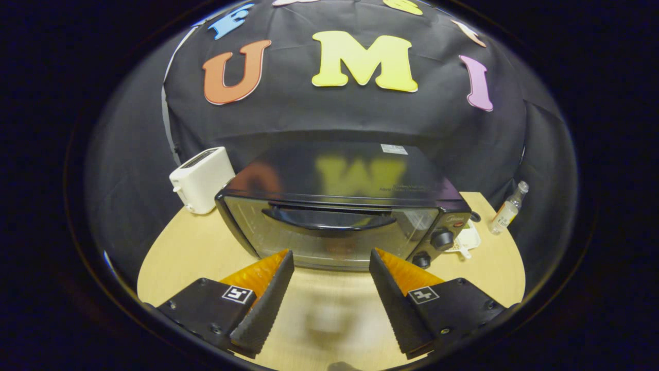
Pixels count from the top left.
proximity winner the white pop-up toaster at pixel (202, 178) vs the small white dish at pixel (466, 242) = the small white dish
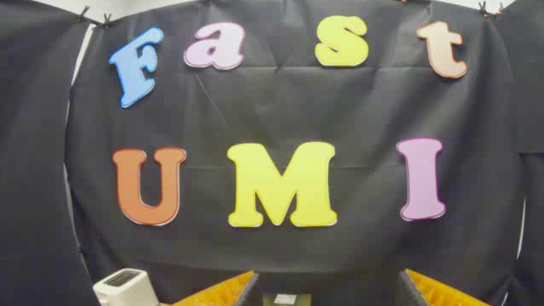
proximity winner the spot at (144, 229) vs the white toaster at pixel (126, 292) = the white toaster at pixel (126, 292)
